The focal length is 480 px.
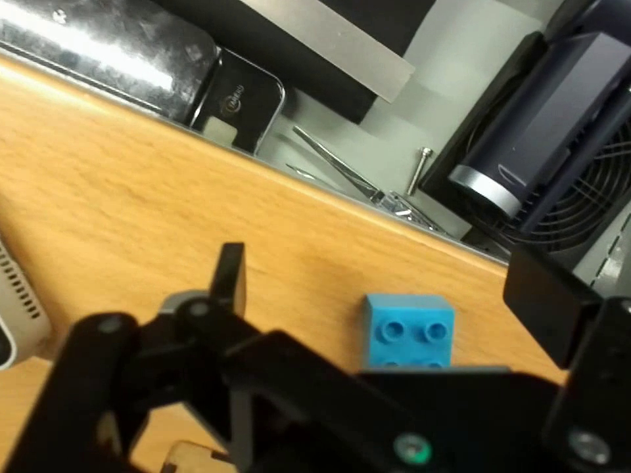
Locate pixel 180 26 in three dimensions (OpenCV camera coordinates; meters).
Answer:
(-0.091, -0.141, 0.319)

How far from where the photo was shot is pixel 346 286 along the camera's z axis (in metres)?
0.211

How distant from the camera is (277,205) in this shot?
0.204 m

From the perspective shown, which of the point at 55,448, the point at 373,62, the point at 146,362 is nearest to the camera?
the point at 55,448

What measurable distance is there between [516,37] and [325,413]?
35.7 centimetres

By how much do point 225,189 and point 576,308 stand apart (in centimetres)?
13.4

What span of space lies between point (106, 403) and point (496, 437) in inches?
2.59

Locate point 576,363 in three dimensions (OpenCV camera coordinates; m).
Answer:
(0.048, 0.023, 0.091)

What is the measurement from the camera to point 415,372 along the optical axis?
0.097 metres

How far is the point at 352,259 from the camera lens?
20.9cm

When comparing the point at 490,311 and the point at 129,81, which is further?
the point at 129,81

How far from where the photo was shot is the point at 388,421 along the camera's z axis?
0.072 metres

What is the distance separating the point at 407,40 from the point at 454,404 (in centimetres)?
28.2

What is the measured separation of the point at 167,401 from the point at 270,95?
256 mm

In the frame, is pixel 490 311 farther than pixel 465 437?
Yes

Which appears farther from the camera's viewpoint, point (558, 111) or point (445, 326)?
point (558, 111)

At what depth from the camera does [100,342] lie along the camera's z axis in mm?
97

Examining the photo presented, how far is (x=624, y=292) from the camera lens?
379 mm

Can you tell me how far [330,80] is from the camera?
0.326m

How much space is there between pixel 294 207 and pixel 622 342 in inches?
5.15

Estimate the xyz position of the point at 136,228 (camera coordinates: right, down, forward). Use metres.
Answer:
(-0.077, -0.004, 0.205)

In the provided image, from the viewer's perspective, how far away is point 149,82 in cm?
32.3

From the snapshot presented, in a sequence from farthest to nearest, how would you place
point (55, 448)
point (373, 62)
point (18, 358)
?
point (373, 62), point (18, 358), point (55, 448)
